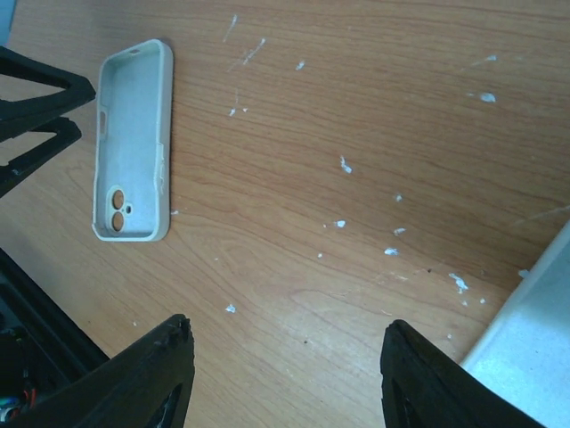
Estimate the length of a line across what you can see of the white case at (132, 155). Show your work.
True span: about 15.5 cm
Edge pixels: (130, 242), (135, 46)
Span in pixels = sqrt((135 - 130)^2 + (242 - 46)^2) = 196 px
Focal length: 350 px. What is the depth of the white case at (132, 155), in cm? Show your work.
Depth = focal length * true span / span in pixels = 350 * 15.5 / 196 = 27.7 cm
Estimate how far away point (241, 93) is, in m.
0.23
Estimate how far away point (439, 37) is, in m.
0.17
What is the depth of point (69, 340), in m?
0.31
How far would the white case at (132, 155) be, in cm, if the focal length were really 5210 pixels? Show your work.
Depth = focal length * true span / span in pixels = 5210 * 15.5 / 196 = 412.0 cm
